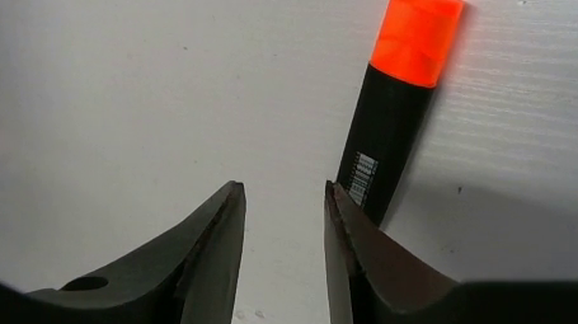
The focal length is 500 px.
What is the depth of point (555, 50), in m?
0.17
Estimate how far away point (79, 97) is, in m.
0.32
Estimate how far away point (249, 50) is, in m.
0.24
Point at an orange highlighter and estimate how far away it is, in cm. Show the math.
Pixel: (419, 27)
Edges: (361, 92), (424, 113)
Apparent size = sqrt((424 - 361)^2 + (113 - 92)^2) = 66 px
Real size: about 2.5 cm
Depth = focal length * real size / apparent size = 500 * 2.5 / 66 = 18.9 cm
